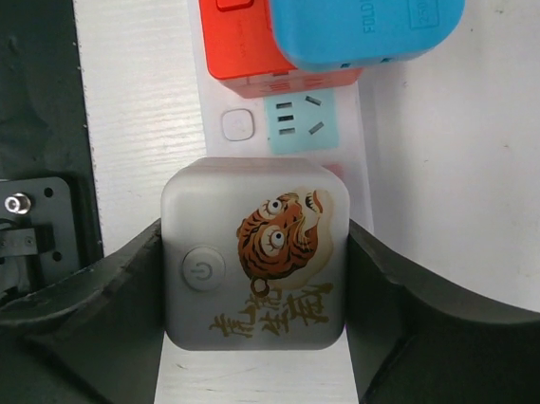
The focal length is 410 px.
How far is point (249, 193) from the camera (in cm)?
11.9
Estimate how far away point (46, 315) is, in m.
0.07
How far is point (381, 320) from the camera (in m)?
0.10
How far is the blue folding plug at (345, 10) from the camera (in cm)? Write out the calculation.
Actual size ≈ 5.7 cm
Endpoints: (270, 10), (462, 10)
Apparent size = 462 - 270 = 192 px
Depth = focal length · actual size / apparent size = 410 · 5.7 / 192 = 12.2 cm
